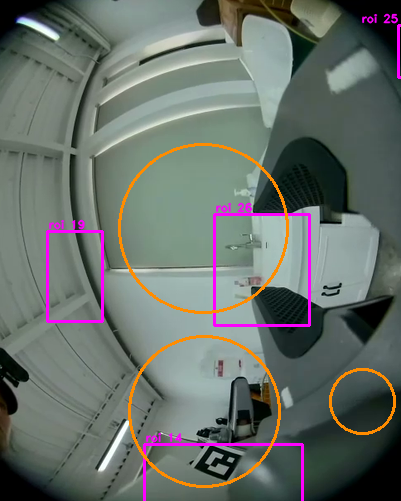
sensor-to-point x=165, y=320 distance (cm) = 122.4
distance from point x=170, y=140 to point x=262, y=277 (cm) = 143.2
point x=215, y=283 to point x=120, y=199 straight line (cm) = 128.1
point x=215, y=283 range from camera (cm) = 101.3
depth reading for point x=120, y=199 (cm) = 113.5
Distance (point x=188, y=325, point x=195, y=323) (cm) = 8.9
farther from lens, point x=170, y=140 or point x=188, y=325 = point x=188, y=325
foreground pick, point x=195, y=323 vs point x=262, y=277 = point x=262, y=277
